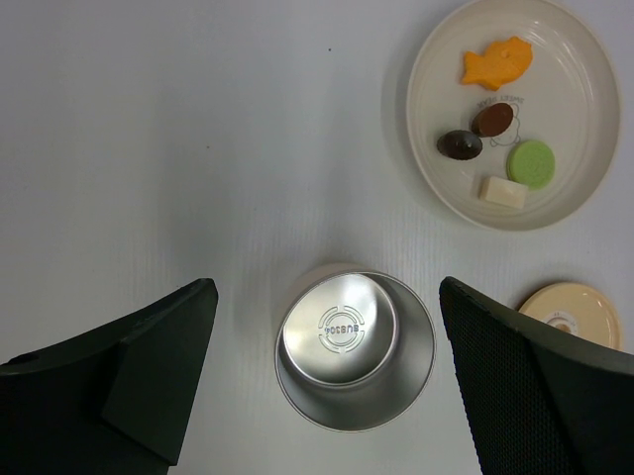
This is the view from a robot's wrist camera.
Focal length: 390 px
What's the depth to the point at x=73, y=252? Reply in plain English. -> The distance between the lens and the point at x=73, y=252 is 29.2 cm.
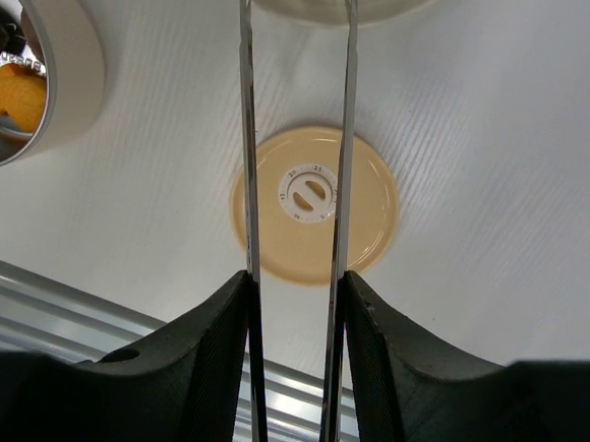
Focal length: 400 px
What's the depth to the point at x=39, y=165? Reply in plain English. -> The distance between the lens and the point at x=39, y=165 is 28.2 cm.
